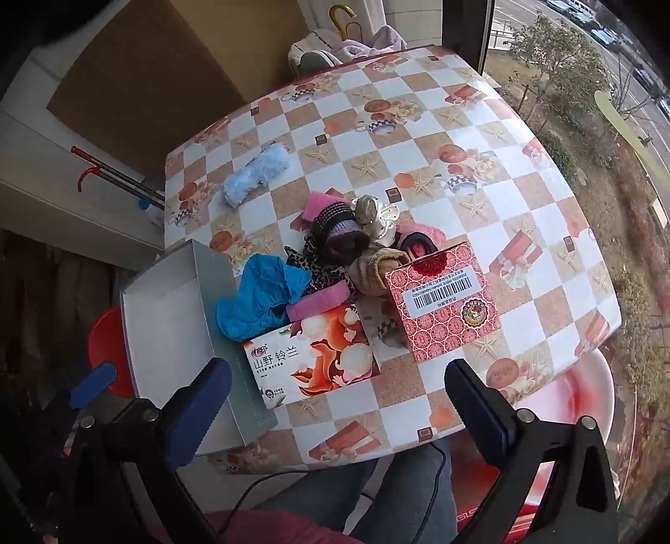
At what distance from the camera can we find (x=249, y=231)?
412mm

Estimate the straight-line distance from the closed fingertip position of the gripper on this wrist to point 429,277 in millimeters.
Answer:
104

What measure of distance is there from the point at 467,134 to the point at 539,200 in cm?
17.1

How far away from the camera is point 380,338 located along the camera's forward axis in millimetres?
340

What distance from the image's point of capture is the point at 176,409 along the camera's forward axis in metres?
0.068

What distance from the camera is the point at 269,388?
292mm

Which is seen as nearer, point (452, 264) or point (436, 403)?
point (452, 264)

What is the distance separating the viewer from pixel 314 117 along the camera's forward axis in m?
0.429

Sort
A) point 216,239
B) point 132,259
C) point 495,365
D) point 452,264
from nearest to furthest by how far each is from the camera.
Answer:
1. point 452,264
2. point 495,365
3. point 216,239
4. point 132,259

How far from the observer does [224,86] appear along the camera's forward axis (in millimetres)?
522

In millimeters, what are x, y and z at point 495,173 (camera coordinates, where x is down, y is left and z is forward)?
(-187, -261, 339)

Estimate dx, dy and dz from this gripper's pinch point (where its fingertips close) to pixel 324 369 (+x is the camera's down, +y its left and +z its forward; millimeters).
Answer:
(58, 16, 153)

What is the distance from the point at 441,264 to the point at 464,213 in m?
0.205

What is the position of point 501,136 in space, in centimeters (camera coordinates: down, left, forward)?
(-27.6, -30.1, 34.5)

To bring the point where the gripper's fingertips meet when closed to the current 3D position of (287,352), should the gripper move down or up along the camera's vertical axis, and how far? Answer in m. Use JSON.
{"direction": "down", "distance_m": 0.042}

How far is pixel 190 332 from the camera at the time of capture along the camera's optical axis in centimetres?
40.1

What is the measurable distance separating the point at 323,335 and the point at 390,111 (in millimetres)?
415

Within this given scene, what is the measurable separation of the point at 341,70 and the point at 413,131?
26.0 centimetres

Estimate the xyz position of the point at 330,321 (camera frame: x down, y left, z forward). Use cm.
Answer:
(4.0, 0.8, 29.0)

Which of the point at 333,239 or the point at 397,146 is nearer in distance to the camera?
the point at 333,239

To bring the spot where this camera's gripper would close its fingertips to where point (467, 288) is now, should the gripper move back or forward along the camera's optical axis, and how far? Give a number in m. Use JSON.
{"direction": "forward", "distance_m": 0.055}

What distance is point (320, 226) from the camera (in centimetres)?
32.3

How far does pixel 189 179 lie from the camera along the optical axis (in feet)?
1.544

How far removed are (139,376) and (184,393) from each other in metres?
0.381

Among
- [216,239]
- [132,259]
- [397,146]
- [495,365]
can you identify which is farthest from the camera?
[132,259]

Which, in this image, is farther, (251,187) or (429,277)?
(251,187)

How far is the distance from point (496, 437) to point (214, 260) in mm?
391
